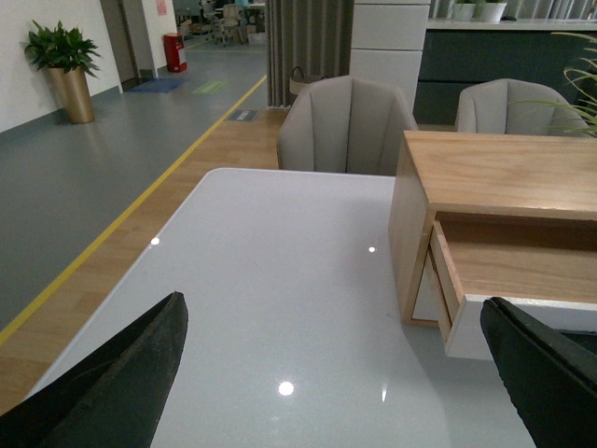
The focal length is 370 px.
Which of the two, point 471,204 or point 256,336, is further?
point 256,336

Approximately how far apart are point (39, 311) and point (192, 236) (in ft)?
3.944

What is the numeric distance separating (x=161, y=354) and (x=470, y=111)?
1300 millimetres

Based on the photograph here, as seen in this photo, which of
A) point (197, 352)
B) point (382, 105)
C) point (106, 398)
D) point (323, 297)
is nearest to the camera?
point (106, 398)

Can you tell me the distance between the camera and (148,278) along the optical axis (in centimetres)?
63.1

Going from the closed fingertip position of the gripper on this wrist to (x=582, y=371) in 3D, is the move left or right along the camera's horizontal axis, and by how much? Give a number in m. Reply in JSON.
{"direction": "right", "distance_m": 0.045}

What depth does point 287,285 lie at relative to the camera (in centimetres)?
61.7

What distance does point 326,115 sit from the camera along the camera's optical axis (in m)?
1.117

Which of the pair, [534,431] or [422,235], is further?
[422,235]

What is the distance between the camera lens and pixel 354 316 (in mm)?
553

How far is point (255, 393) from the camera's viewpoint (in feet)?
1.469

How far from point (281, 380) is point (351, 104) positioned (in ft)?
2.882

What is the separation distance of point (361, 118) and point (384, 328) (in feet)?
2.458

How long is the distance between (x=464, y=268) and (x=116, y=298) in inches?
20.08

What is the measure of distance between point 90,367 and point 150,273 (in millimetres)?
615

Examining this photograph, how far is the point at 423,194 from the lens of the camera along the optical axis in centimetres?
44.9

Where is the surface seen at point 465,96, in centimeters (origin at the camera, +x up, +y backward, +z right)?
(43.1, -120.1, 54.4)

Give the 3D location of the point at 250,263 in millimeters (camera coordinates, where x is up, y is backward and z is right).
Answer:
(-61, -668, -86)

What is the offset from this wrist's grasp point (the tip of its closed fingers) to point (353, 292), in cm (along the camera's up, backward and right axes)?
(-8.0, -49.8, 7.9)

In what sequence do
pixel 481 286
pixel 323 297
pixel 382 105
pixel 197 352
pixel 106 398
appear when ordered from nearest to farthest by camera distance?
1. pixel 106 398
2. pixel 481 286
3. pixel 197 352
4. pixel 323 297
5. pixel 382 105

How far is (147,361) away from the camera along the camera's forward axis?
7.9 cm

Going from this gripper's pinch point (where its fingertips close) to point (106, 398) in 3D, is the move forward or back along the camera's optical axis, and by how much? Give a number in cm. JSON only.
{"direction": "back", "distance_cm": 3.6}

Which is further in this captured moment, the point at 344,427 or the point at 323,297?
the point at 323,297

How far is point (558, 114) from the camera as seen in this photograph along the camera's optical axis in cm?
113.5

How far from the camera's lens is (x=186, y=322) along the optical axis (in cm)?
10.2

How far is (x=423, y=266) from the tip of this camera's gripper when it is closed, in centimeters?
40.0

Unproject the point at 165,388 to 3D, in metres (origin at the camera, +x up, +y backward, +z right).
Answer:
(-0.038, -0.089, -0.032)
